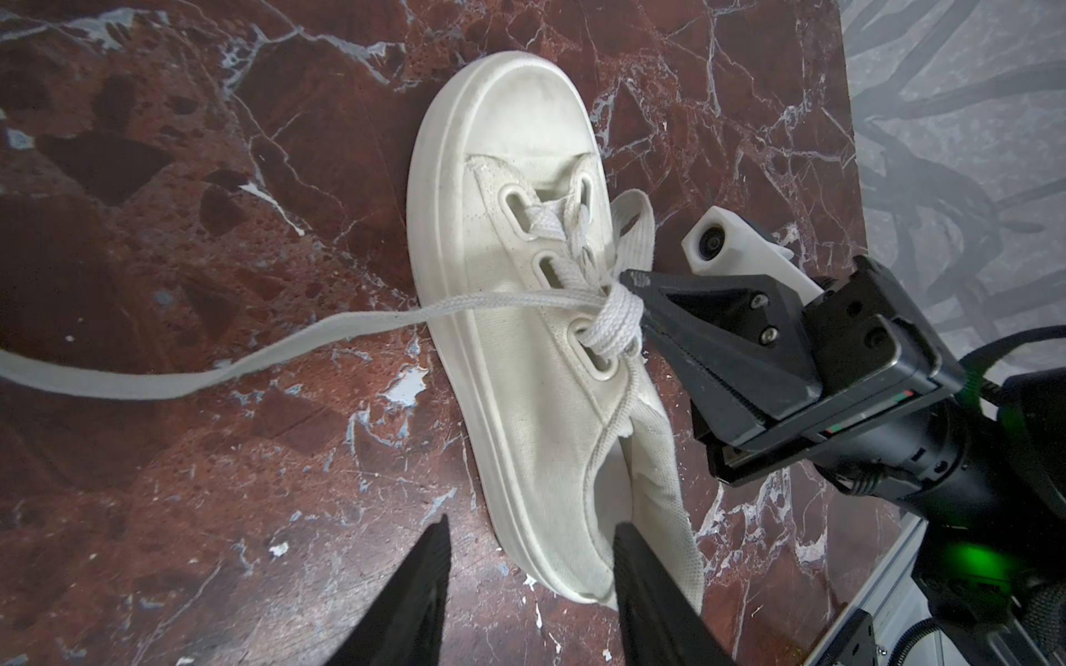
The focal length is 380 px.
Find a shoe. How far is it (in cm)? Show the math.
Pixel: (516, 223)
Endpoints: (505, 53), (583, 602)
Span in pixels = √((583 - 505)² + (602 - 53)²) = 555 px
Real span ≈ 23.2 cm
Distance = focal length · real span / span in pixels = 380 · 23.2 / 555 = 15.9 cm
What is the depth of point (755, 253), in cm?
21.3
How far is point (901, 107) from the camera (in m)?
0.464
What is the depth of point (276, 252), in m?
0.157
